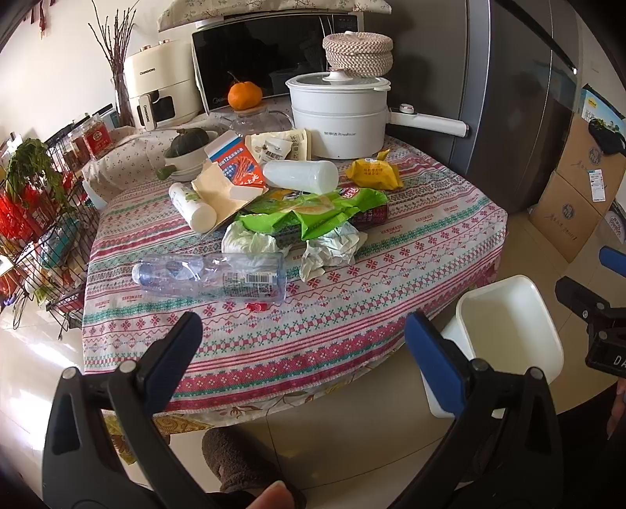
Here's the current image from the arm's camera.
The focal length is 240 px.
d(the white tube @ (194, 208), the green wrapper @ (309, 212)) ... 21.8 centimetres
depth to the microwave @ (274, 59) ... 48.4 centimetres
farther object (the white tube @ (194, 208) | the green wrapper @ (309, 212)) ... the white tube
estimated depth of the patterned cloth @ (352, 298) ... 29.2 centimetres
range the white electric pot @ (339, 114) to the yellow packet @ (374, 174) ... 13.8 centimetres
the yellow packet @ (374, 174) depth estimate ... 42.8 centimetres
